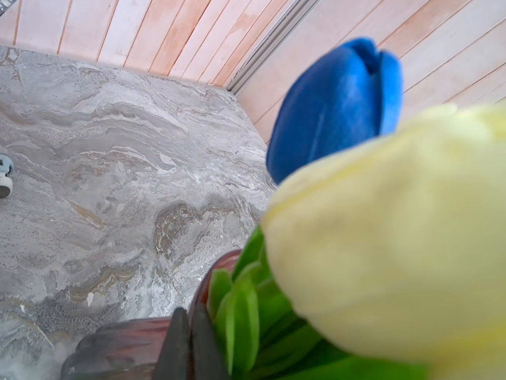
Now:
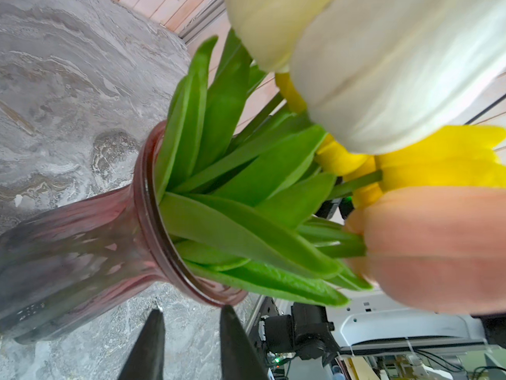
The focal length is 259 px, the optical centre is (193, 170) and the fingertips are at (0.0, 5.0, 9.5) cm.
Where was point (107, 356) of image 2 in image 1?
out of view
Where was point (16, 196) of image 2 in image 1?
[88, 295]
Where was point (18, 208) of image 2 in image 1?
[90, 307]
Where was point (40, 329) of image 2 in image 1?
out of view
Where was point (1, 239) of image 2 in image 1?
[75, 350]
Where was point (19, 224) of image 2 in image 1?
[91, 328]
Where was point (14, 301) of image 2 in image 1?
out of view
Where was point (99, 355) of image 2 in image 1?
out of view
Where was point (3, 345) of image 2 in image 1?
out of view
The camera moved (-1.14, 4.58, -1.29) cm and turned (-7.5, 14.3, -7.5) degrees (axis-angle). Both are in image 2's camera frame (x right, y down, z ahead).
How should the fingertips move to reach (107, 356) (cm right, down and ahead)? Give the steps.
In image 1: out of view, so can't triangulate
Estimated depth ≈ 27.9 cm
Right of the camera ≈ -9.3 cm
Down from the camera ≈ 18.7 cm
From the fingertips = (right, down, depth) - fingertips = (-9.3, 18.7, 27.9) - (0.0, 5.0, 9.5) = (-9.3, 13.7, 18.4) cm
If I closed now, would that point be between the fingertips? no
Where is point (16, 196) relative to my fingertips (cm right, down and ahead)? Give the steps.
In image 1: (88, 295)
Lens distortion: small, but non-square pixels can throw off triangulation
Estimated depth ≈ 26.8 cm
Right of the camera ≈ -18.3 cm
Down from the camera ≈ 2.5 cm
From the fingertips = (right, down, depth) - fingertips = (-18.3, 2.5, 26.8) - (0.0, 5.0, 9.5) = (-18.3, -2.5, 17.3) cm
If I closed now, would that point be between the fingertips? no
